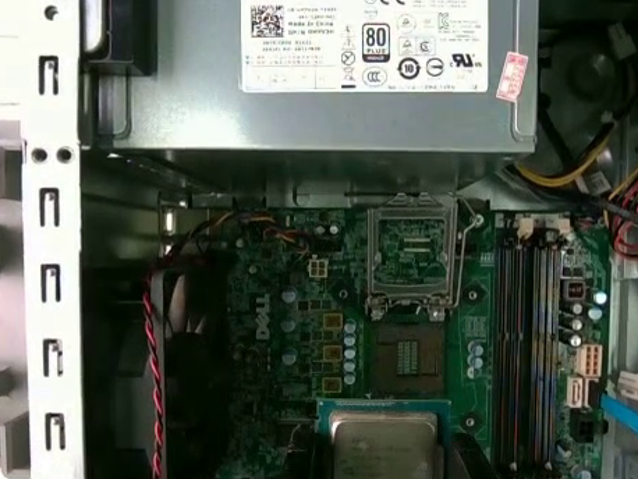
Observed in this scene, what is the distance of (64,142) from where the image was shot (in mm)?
166

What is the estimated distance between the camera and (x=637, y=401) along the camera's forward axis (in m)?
0.312

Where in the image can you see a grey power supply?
[336,45]

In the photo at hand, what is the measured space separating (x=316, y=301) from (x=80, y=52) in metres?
0.187

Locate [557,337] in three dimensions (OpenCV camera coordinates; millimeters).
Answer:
(139, 57, 307)

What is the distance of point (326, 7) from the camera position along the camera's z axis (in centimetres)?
17.8

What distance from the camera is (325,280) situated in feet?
1.042

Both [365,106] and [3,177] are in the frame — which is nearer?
[365,106]

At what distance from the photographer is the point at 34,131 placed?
16.7 centimetres

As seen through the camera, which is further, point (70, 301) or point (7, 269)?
point (7, 269)

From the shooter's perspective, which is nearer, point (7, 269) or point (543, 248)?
point (543, 248)

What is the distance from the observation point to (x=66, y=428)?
0.165m

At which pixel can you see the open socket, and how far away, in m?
(408, 357), 0.313 m

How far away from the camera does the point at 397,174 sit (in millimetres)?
240

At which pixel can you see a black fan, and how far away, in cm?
[177, 365], 20.9 cm

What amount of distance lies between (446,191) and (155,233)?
15.5cm

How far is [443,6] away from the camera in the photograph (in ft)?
0.577

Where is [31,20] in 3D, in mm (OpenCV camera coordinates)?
(-82, -63, 168)

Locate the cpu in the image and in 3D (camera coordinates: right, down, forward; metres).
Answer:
(383, 464), at (0.018, 0.063, 0.151)

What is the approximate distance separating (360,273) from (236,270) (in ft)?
0.234

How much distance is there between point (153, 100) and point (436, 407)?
0.420ft
